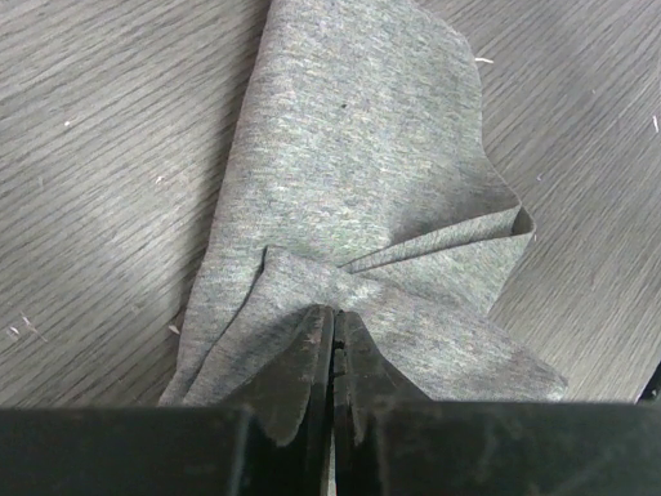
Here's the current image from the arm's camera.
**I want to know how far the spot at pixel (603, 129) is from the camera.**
I'd estimate 244 millimetres.

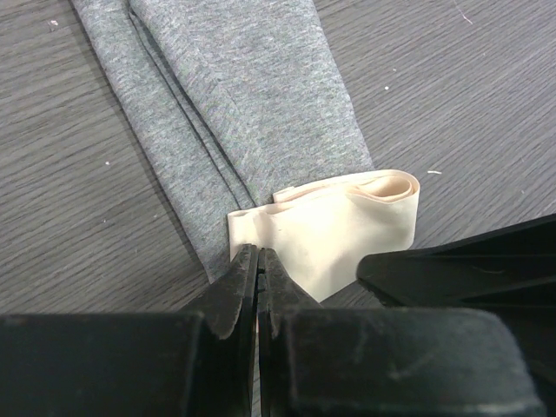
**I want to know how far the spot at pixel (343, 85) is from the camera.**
I'd estimate 164 millimetres.

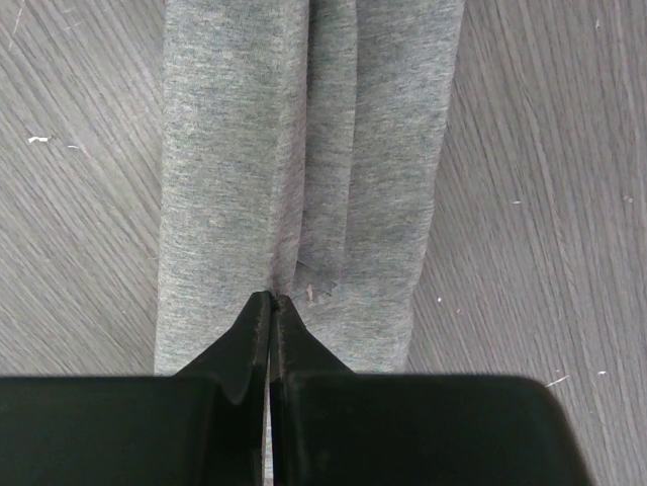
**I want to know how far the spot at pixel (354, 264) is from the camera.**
I'd estimate 177 millimetres.

